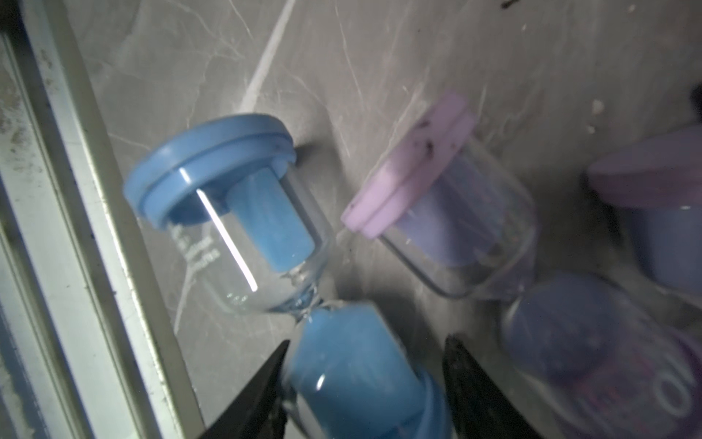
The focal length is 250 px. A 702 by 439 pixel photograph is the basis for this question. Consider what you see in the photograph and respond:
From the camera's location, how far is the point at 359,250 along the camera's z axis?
0.308ft

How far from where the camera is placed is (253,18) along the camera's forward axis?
8.8 cm

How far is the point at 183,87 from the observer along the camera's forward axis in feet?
0.30

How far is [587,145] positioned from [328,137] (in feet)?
0.30

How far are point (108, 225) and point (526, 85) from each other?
164mm

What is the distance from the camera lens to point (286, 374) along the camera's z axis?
0.07 metres

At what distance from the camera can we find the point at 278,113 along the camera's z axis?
0.297ft

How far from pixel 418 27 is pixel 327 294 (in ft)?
0.31

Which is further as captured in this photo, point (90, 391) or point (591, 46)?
point (90, 391)

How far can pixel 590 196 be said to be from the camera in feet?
0.29

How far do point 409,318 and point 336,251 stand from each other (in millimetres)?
37

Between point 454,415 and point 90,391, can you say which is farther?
point 90,391

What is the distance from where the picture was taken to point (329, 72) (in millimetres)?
88

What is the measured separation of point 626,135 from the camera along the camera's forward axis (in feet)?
0.28

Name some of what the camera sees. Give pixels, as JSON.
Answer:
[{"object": "blue hourglass", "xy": [266, 228]}, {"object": "metal rail", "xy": [57, 228]}]

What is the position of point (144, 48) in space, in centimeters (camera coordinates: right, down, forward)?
(-7.9, -5.8, 9.1)

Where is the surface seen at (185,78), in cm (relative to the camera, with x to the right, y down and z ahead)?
(-6.4, -4.7, 9.1)
